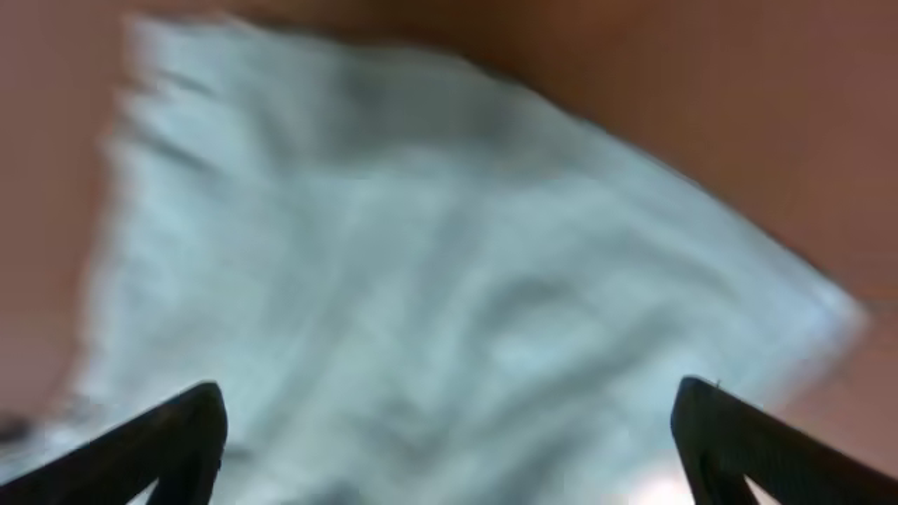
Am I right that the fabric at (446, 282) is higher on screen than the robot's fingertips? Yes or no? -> yes
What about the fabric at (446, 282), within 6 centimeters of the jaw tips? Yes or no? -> no
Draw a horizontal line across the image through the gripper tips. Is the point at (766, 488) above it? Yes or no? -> no
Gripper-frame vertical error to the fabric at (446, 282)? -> 3.0 centimeters down
